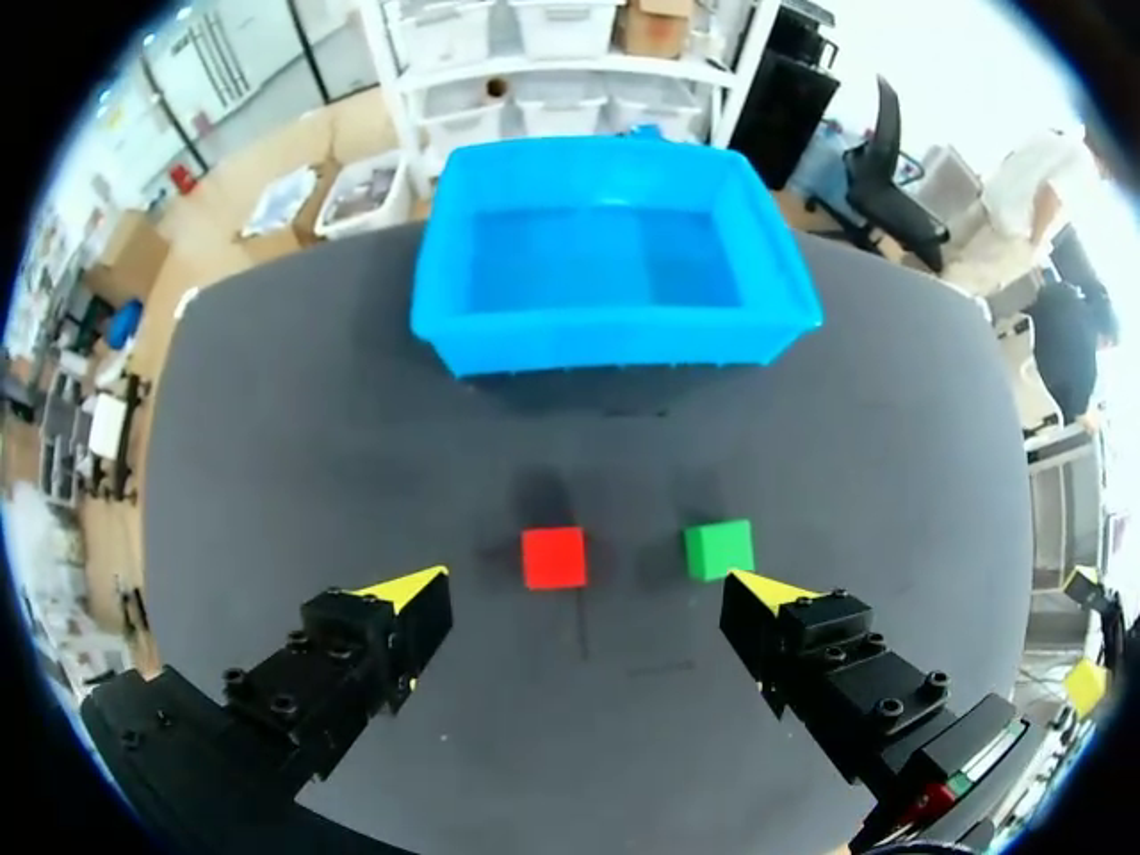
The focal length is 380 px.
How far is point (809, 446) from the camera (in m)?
0.239
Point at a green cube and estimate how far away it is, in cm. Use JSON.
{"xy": [716, 547], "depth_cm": 19.0}
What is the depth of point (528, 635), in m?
0.198
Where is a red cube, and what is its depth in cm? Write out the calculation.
Position in the image: (553, 554)
Endpoints: (522, 560), (584, 557)
Span in pixels = √((584 − 522)² + (560 − 557)²) = 62 px
Real span ≈ 3.2 cm
Distance from the camera = focal length × real span / span in pixels = 380 × 3.2 / 62 = 19.6 cm
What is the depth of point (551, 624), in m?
0.200
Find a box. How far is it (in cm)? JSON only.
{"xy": [613, 260], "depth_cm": 26.2}
